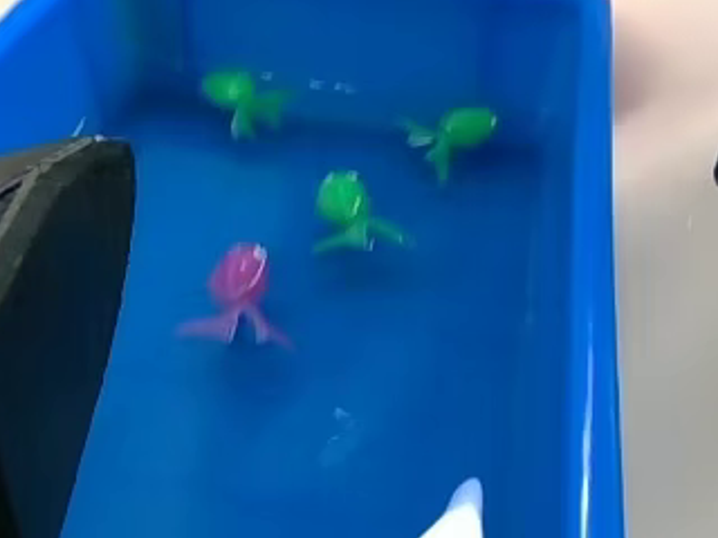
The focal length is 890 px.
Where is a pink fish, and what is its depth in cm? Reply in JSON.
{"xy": [238, 276], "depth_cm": 25.9}
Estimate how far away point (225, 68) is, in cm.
33.7
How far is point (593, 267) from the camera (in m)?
0.195
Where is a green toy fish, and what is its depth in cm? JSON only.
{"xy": [229, 90], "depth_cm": 33.3}
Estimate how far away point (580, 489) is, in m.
0.149
